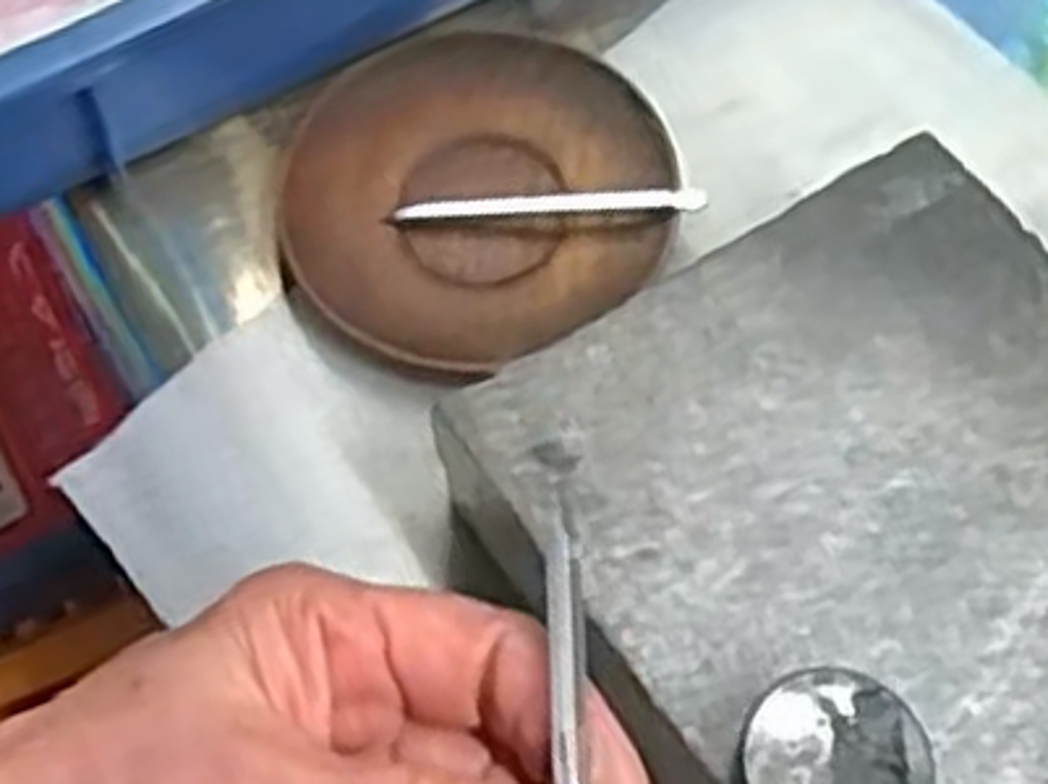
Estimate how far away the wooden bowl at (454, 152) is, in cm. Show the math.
Edges: (278, 186), (679, 186)
True span ≈ 12.0 cm
Span in the image = 679 − 278 = 401 px
Focal length ≈ 1610 px
Distance from the camera = focal length × true span / span in the image = 1610 × 12.0 / 401 = 48.2 cm
